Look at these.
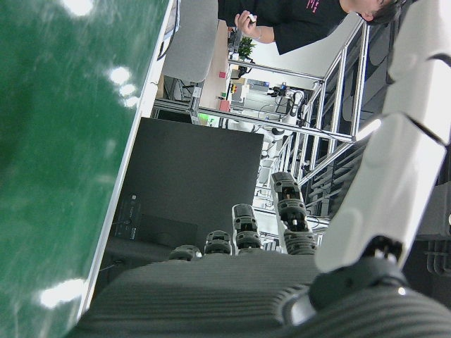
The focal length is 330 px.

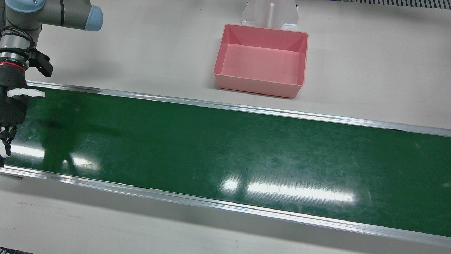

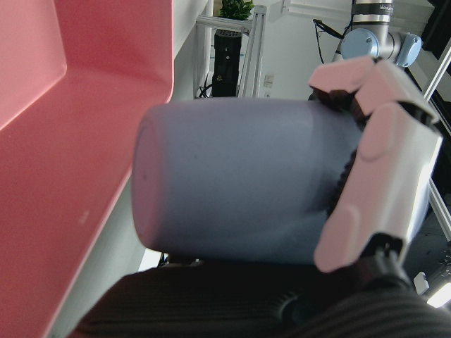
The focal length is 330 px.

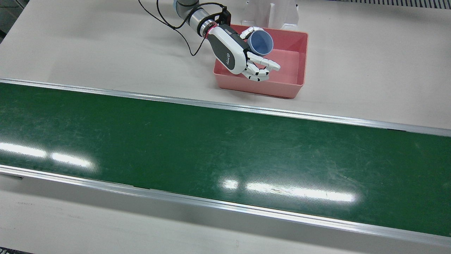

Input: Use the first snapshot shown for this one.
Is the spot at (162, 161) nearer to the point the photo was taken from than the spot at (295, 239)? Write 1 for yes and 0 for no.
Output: 0
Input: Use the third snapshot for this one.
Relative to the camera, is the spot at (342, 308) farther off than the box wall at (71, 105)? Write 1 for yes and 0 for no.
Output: 0
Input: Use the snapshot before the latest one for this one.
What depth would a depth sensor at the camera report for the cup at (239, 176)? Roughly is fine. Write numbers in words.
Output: ninety-nine millimetres
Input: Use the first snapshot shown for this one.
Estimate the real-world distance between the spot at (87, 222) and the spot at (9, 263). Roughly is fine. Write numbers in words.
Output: seventy-seven millimetres
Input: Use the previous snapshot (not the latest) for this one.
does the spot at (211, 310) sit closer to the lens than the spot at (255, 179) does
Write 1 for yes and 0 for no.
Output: 1
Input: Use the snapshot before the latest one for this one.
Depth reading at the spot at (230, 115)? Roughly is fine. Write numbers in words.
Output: one hundred seven millimetres
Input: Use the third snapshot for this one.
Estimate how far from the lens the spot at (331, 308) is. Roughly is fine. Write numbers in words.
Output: sixty-eight millimetres
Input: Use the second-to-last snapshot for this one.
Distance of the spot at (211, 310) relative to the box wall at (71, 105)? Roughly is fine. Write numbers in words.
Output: two hundred fifty-seven millimetres
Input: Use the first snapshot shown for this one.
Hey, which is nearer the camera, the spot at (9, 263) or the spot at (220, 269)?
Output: the spot at (220, 269)
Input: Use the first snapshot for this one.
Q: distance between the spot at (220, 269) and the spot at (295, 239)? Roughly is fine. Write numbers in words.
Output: one hundred one millimetres
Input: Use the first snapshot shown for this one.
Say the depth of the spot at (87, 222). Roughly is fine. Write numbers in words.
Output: two hundred twenty-five millimetres
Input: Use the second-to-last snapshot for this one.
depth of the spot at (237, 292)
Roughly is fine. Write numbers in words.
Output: eighty-six millimetres
